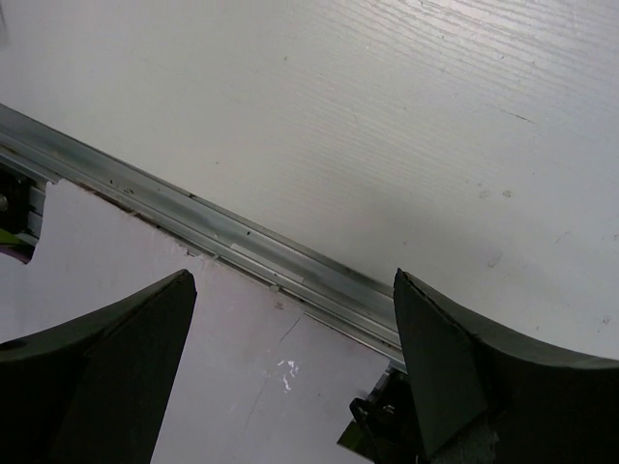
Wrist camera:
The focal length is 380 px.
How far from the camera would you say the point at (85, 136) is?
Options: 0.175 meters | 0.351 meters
0.351 meters
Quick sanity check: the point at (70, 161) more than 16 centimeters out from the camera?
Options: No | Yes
Yes
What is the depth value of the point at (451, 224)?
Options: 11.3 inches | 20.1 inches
11.3 inches
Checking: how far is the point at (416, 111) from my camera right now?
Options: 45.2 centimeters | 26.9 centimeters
26.9 centimeters
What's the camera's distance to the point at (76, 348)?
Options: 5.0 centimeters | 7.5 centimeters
7.5 centimeters
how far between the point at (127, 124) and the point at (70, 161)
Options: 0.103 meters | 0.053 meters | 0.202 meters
0.103 meters
